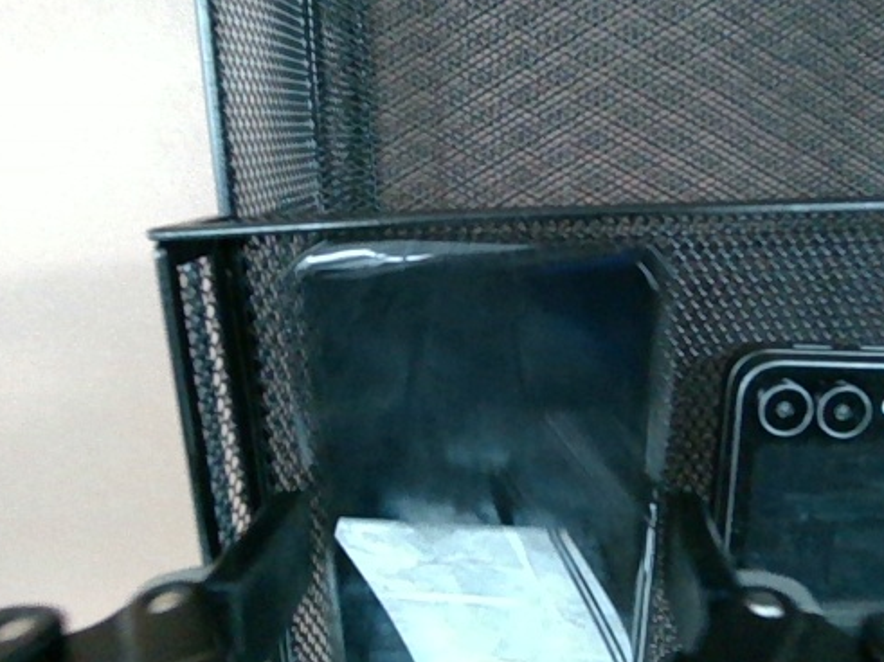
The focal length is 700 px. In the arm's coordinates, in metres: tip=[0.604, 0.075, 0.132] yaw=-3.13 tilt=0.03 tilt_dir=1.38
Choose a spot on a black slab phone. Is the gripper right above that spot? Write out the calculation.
Black slab phone: at (479, 441)
Where the gripper would land: (493, 518)
Gap right in the image ~ -0.002 m
Gap up in the image ~ 0.020 m
Image right, in the arm's axes = (cos(yaw), sin(yaw)) = (cos(-3.13), sin(-3.13)) = (-1.000, -0.012)
Image up, in the arm's axes = (-sin(yaw), cos(yaw)) = (0.012, -1.000)
Move = gap right * image right + gap up * image up = -0.002 * (-1.000, -0.012) + 0.020 * (0.012, -1.000) = (0.002, -0.020) m
Target = tip + move = (0.604, 0.075) + (0.002, -0.020) = (0.606, 0.055) m
Length of the move = sqrt(0.002**2 + (-0.020)**2) = 0.02010 m
Lined up (within 0.02 m)? 0.02010 >= 0.02, so no
